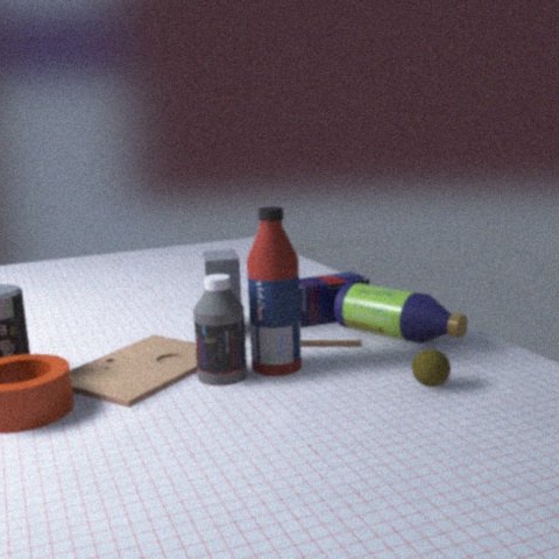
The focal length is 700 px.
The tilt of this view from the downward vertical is 76°.
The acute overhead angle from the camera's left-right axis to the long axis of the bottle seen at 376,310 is 41°.
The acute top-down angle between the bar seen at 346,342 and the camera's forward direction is 86°.
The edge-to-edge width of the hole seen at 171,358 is 3.9 cm.
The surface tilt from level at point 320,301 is 90°.
